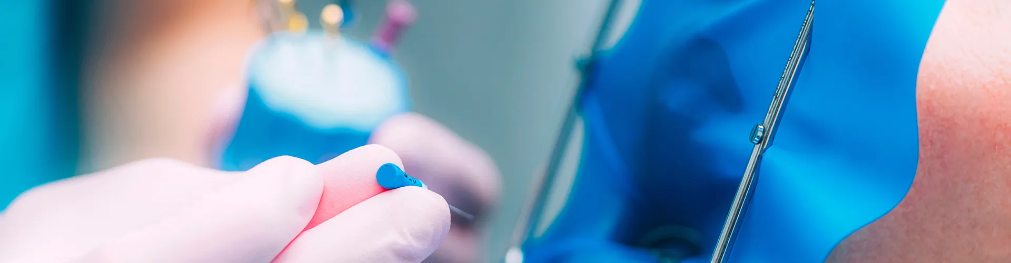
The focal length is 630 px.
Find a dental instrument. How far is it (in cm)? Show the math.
Location: (404, 179)
Edge pixels: (378, 170), (473, 216)
Size in the image = √((473 − 378)² + (216 − 170)²) = 106 px
Actual size ≈ 2.4 cm
Distance from the camera = focal length × actual size / size in the image = 630 × 2.4 / 106 = 14.3 cm
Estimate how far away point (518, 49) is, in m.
0.191
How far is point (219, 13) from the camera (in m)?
0.202
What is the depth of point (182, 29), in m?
0.196
